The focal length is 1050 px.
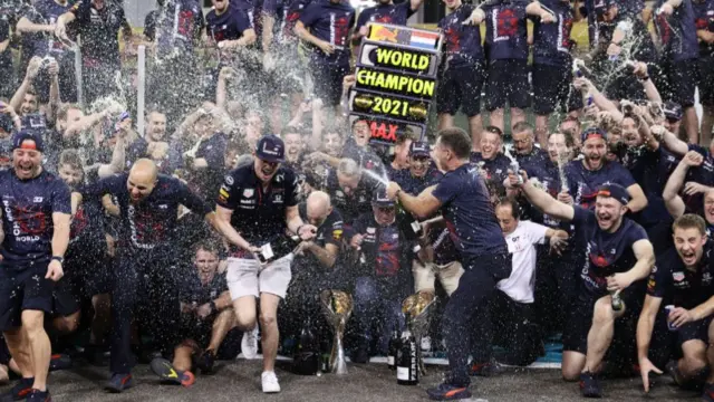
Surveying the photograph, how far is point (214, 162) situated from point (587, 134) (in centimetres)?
357

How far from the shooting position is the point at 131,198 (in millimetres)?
8297

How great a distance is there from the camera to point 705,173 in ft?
29.4

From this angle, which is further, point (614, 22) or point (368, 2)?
point (368, 2)

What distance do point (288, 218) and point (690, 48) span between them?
4.90m

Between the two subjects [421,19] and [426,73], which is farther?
[421,19]

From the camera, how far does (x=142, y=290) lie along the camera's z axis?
860 centimetres

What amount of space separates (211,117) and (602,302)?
4.77 metres

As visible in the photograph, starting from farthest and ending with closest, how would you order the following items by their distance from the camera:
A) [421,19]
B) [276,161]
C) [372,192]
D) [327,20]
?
[421,19], [327,20], [372,192], [276,161]

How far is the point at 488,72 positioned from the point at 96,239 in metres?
4.49

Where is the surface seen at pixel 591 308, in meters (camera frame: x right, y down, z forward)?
(1.89, 0.87, 8.45)

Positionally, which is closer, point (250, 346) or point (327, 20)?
point (250, 346)

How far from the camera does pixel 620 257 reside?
8.15 meters

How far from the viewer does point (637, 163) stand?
9320 millimetres

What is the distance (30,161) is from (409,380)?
3324mm

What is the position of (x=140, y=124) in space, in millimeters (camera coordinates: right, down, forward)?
(-2213, -779, 10711)

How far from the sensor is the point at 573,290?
8.68 m

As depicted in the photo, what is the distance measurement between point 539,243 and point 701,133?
2950 mm

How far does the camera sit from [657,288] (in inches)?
315

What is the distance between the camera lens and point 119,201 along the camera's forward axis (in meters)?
8.38

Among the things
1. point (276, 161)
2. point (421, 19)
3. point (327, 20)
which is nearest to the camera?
point (276, 161)

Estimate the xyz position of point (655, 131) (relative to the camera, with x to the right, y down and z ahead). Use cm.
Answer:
(255, -60, 897)

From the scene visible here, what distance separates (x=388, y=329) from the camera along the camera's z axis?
9.09 meters
